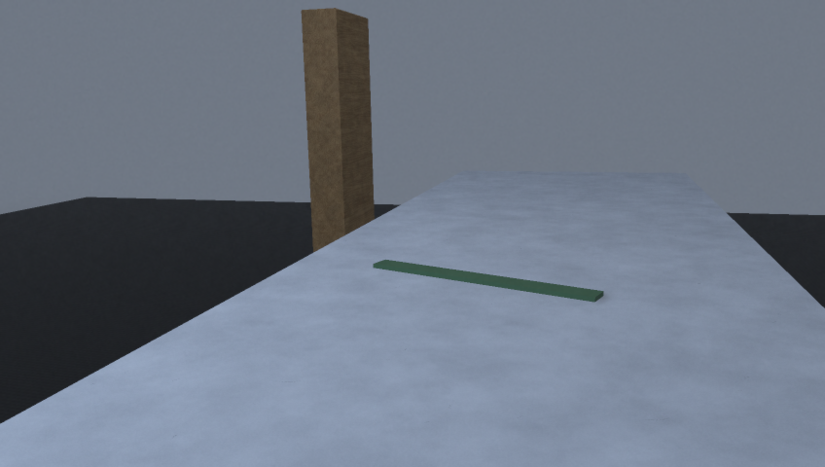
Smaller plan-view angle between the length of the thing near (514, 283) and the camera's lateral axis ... 34 degrees
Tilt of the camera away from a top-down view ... 79 degrees
